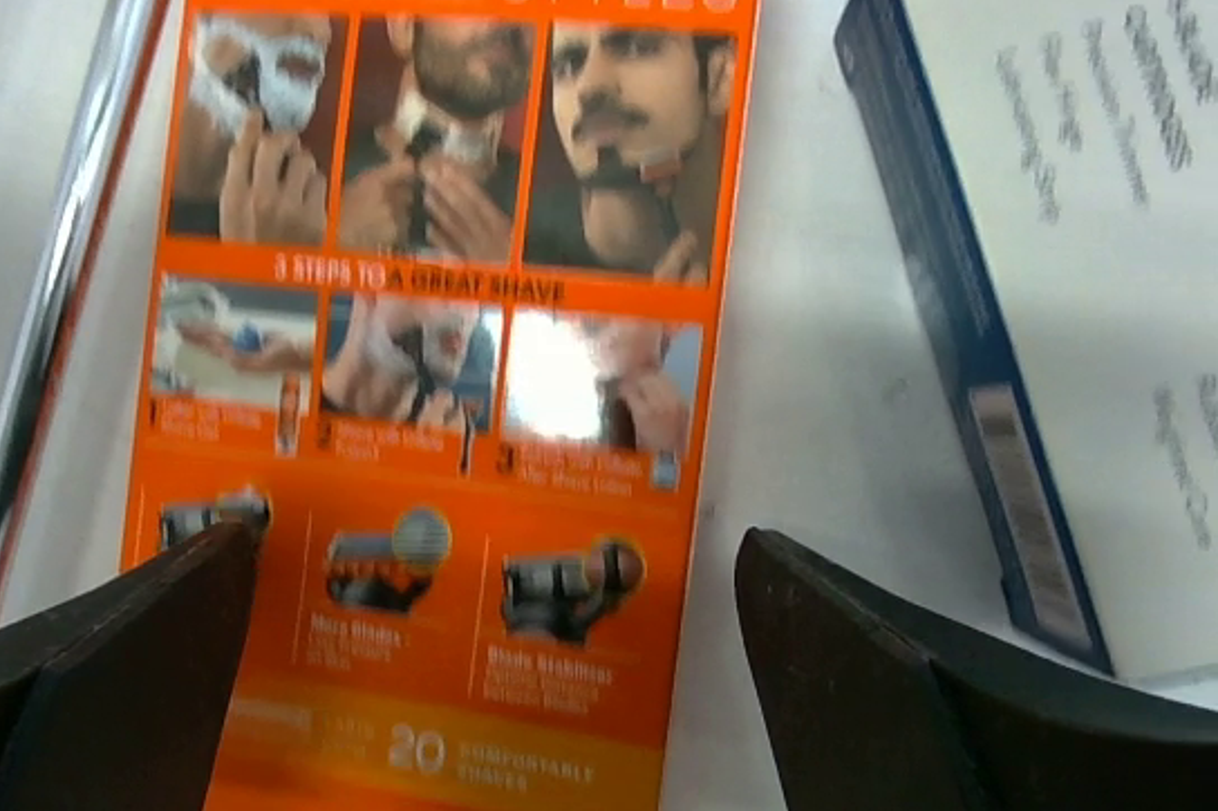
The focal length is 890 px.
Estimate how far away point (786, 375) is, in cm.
15.7
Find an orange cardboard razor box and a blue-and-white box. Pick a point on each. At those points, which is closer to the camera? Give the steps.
Orange cardboard razor box: at (453, 135), depth ≈ 14.5 cm
Blue-and-white box: at (1026, 39), depth ≈ 12.0 cm
Depths: 12.0 < 14.5
Closer: blue-and-white box
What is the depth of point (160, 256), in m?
0.155
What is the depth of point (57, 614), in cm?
10.1
